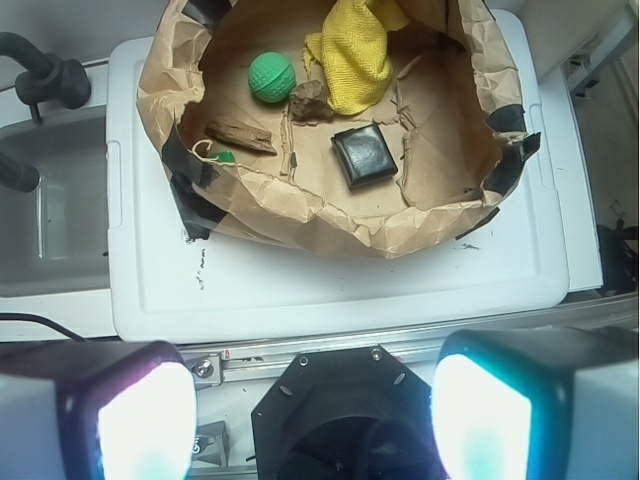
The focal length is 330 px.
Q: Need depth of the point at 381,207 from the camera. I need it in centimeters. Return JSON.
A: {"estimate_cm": 28.1}
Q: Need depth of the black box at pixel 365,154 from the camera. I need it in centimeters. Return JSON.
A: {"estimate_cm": 26.6}
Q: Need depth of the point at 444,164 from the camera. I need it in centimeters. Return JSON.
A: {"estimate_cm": 27.7}
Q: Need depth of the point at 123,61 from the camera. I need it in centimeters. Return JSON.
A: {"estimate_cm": 29.9}
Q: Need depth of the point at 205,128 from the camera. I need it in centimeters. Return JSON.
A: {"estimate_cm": 28.5}
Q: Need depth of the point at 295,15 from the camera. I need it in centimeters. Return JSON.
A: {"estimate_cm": 28.0}
